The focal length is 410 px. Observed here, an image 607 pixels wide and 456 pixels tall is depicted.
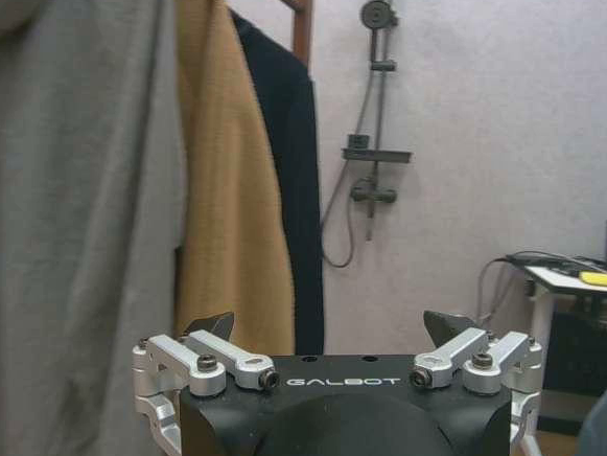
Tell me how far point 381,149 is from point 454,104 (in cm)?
34.9

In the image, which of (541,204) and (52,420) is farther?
(541,204)

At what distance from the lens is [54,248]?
38.1 centimetres

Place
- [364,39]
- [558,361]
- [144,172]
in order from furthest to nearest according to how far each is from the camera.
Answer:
[364,39], [558,361], [144,172]

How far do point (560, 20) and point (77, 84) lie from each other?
1845 millimetres

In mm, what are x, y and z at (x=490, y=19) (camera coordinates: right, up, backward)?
(755, 843, -1634)

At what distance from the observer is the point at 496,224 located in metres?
1.713

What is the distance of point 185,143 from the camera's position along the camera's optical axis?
1.335ft

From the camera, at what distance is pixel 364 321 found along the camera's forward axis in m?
1.875

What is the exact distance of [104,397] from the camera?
35.8 centimetres

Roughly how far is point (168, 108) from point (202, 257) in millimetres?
141

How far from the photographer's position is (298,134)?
2.141ft

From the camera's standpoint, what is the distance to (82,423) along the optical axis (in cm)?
38.7

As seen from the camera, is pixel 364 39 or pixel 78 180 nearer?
pixel 78 180

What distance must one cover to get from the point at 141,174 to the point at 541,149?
1.721 meters

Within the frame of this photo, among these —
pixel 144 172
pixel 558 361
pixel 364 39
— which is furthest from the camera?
pixel 364 39

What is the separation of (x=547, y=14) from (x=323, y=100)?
0.944m

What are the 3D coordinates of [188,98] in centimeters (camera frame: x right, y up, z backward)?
(-11.4, 12.8, -40.8)

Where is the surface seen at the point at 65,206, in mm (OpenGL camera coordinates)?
(-221, 20, -382)

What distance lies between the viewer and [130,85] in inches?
13.43

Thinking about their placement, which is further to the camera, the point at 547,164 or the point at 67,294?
the point at 547,164

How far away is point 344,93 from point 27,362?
1631 millimetres

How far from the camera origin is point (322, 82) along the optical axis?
1.791 meters
